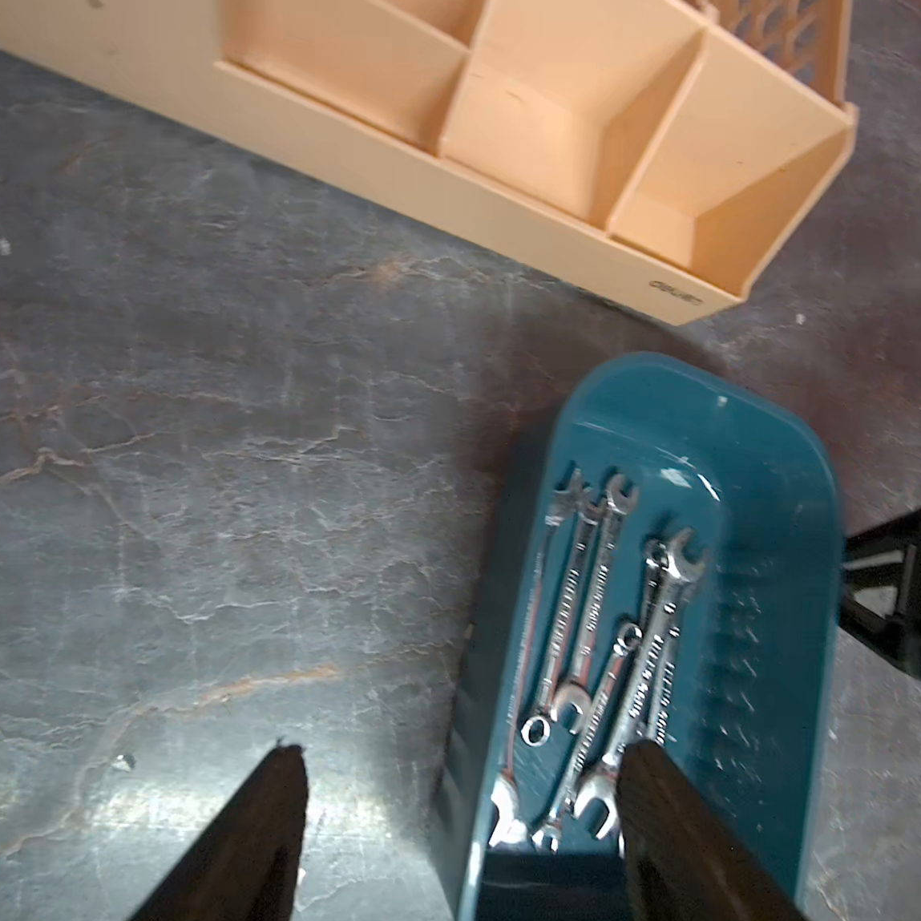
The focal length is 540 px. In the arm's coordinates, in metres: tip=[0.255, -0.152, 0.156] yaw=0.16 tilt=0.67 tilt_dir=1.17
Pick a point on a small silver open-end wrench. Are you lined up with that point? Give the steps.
Small silver open-end wrench: at (589, 515)
Spot straight below the gripper: (331, 619)
Error right in the picture ≈ 0.128 m
Error up in the picture ≈ 0.041 m
Picture right, in the arm's axes = (cos(yaw), sin(yaw)) = (cos(0.16), sin(0.16)) = (0.987, 0.159)
Picture up, in the arm's axes = (-sin(yaw), cos(yaw)) = (-0.159, 0.987)
Move = error right × picture right + error up × picture up = 0.128 × (0.987, 0.159) + 0.041 × (-0.159, 0.987) = (0.120, 0.061) m
Target = tip + move = (0.255, -0.152) + (0.120, 0.061) = (0.375, -0.091) m
Length of the move = √(0.120² + 0.061²) = 0.135 m
Lined up (within 0.02 m)? 0.135 ≥ 0.02, so no
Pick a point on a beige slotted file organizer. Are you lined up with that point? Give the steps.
Beige slotted file organizer: at (594, 127)
Spot straight below the gripper: (331, 619)
Error right in the picture ≈ 0.112 m
Error up in the picture ≈ 0.211 m
Picture right, in the arm's axes = (cos(yaw), sin(yaw)) = (cos(0.16), sin(0.16)) = (0.987, 0.159)
Picture up, in the arm's axes = (-sin(yaw), cos(yaw)) = (-0.159, 0.987)
Move = error right × picture right + error up × picture up = 0.112 × (0.987, 0.159) + 0.211 × (-0.159, 0.987) = (0.077, 0.226) m
Target = tip + move = (0.255, -0.152) + (0.077, 0.226) = (0.332, 0.074) m
Length of the move = √(0.077² + 0.226²) = 0.239 m
Lined up (within 0.02 m)? 0.239 ≥ 0.02, so no
